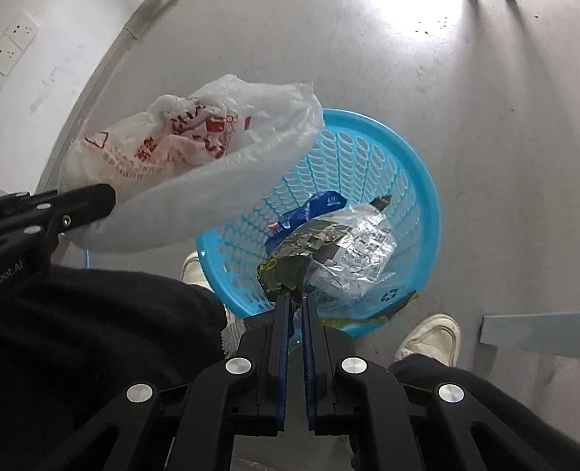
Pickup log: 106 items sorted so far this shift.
Input: Depth ordering question: the basket @ (413, 192) in front of the bag @ (197, 161) relative to the camera?
Output: Nope
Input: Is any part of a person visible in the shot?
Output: Yes, legs and shoes
Input: Report the depth value at the surface at (95, 235). Measure in mm. Reply in plain English.
Output: Approximately 133 millimetres.
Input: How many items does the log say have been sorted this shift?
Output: The log says 106 items have been sorted so far.
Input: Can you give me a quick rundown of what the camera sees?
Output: A round blue bin with perforated sides sits on a grey floor with crumpled wrappers and other litter inside. A whitish plastic bag with red markings is held up at the left, over the bin's edge. Black gripper parts fill the bottom and left, and someone's dark-clothed legs and light shoes show beside the bin.
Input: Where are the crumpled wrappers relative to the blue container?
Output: Inside it
Input: How far does the bag @ (197, 161) sit from the basket @ (413, 192)? Measure in mm. Reply in plain English.
Output: About 258 millimetres apart.
